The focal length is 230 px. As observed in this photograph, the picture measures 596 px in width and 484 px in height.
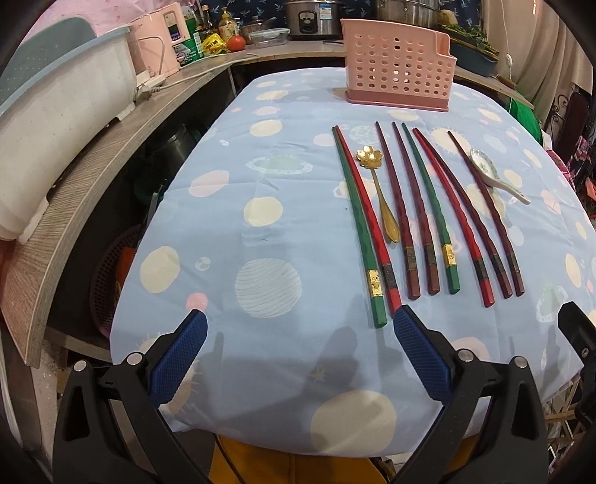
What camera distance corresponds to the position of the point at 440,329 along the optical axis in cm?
12.5

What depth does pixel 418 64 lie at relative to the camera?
230 mm

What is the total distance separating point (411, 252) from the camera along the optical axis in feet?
0.513

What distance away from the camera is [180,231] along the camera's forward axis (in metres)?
0.197

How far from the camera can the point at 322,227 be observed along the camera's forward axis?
0.596 ft

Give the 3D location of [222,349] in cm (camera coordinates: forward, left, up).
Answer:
(13.5, 5.1, -7.3)

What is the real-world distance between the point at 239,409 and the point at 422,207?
0.688ft

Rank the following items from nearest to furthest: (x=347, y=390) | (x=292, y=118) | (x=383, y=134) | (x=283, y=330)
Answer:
(x=347, y=390) → (x=283, y=330) → (x=383, y=134) → (x=292, y=118)

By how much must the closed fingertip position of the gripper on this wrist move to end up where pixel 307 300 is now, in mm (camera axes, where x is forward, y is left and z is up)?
(20, -6, -5)

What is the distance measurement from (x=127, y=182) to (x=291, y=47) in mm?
657

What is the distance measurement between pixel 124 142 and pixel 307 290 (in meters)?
0.281

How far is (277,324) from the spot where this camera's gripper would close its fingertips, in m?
0.027

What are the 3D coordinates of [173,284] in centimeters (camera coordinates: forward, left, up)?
(16.6, 10.3, -3.6)

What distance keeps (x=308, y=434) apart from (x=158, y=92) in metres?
0.565

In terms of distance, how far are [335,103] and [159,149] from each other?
409 millimetres

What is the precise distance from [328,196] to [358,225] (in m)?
0.040

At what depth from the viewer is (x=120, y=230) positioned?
48.7cm

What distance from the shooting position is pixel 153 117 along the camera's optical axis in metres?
0.235

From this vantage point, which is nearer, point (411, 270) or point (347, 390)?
point (347, 390)

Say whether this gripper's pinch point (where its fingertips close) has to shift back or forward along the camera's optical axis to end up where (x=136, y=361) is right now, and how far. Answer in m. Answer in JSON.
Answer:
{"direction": "back", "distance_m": 0.070}

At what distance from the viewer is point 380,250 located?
161mm

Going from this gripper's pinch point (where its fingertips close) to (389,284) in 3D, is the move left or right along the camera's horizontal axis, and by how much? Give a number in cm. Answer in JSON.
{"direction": "right", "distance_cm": 6.2}

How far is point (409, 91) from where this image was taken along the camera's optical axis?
274 millimetres

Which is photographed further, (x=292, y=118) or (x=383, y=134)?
(x=292, y=118)

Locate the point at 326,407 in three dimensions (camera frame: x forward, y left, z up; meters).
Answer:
(0.109, -0.016, -0.099)

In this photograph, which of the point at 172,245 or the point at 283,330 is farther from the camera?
the point at 172,245

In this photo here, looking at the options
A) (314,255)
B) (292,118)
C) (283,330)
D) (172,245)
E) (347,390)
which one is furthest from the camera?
(292,118)
